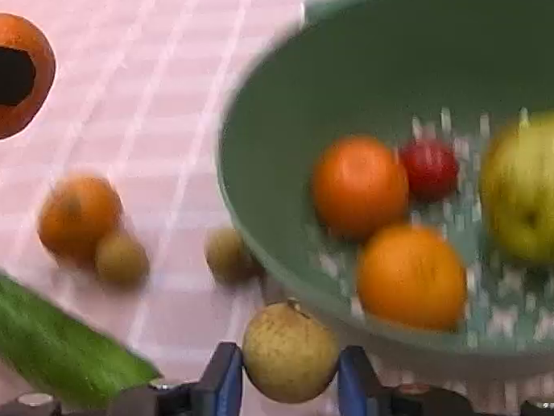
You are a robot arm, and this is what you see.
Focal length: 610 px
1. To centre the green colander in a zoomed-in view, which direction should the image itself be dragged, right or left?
Left.
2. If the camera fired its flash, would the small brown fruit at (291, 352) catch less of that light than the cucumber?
No.
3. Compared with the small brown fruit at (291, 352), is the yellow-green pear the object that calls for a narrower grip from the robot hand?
No.
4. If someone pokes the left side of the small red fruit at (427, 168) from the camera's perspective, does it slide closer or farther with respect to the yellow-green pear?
Closer.
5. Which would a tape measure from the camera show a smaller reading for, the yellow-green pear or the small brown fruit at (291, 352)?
The small brown fruit.
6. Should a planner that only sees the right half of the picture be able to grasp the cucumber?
No.
